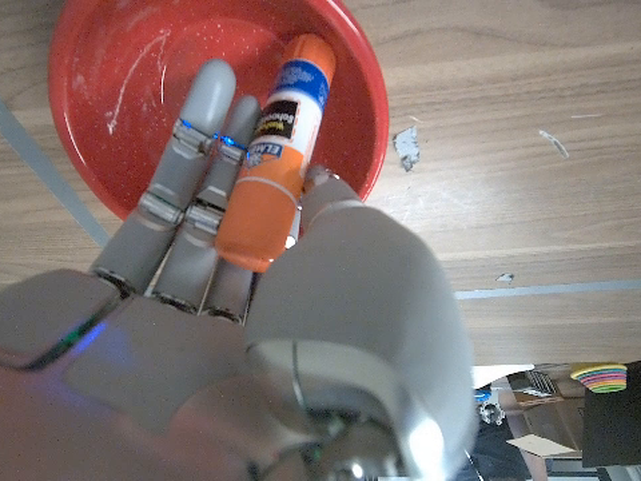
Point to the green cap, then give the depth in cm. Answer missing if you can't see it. missing
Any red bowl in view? yes
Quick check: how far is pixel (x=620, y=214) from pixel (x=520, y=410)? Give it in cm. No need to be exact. 125cm
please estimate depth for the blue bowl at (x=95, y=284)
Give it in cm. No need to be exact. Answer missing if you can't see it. missing
